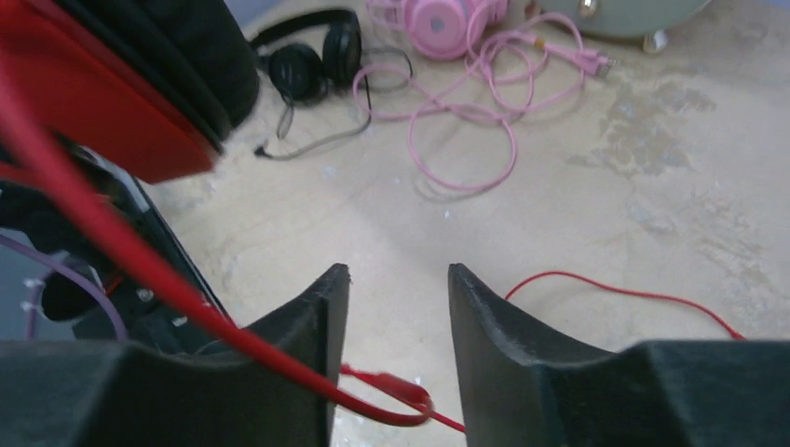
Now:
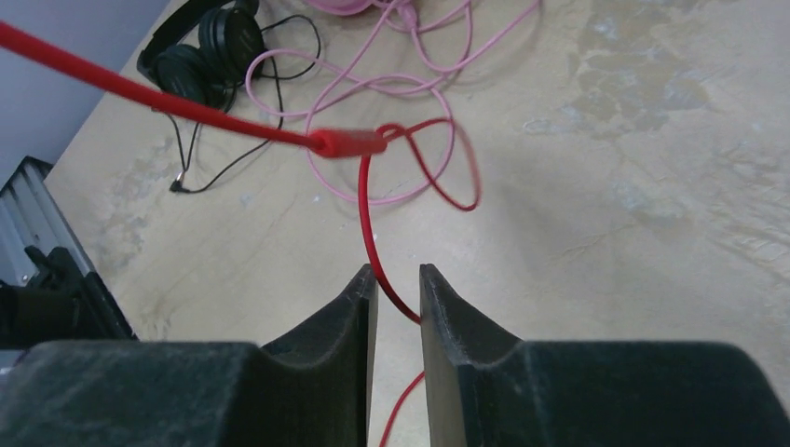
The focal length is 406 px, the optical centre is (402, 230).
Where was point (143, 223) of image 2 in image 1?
[216, 176]
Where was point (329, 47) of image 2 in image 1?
[416, 78]
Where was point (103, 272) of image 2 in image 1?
[165, 211]
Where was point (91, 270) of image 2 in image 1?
[151, 208]
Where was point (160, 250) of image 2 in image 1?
[234, 199]
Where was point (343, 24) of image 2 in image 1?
[429, 65]
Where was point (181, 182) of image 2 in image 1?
[264, 149]
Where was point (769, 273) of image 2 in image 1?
[724, 269]
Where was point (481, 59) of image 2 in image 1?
[538, 110]
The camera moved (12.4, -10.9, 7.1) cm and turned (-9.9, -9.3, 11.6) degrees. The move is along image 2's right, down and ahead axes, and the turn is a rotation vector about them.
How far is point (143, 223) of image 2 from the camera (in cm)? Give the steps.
In image 1: (216, 176)
Lens distortion: small
Without the rotation = (216, 176) rotated by (9.9, 9.3, -11.6) degrees = (273, 140)
Parallax in x = 273 - 143 = 130 px
Pixels from centre = 273 - 402 = -129 px
Depth = (focal length * move right - pixels from centre * move ahead) / parallax = (406 * 12.4 - (-129) * 7.1) / 130 = (5034.4 - (-915.9)) / 130 = 5950.3 / 130 = 45.8 cm
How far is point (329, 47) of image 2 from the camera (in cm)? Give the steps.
In image 1: (416, 78)
Lens distortion: small
Without the rotation = (416, 78) rotated by (9.9, 9.3, -11.6) degrees = (445, -18)
Parallax in x = 445 - 329 = 116 px
Pixels from centre = 445 - 402 = 43 px
Depth = (focal length * move right - pixels from centre * move ahead) / parallax = (406 * 12.4 - 43 * 7.1) / 116 = (5034.4 - 305.3) / 116 = 4729.1 / 116 = 40.8 cm
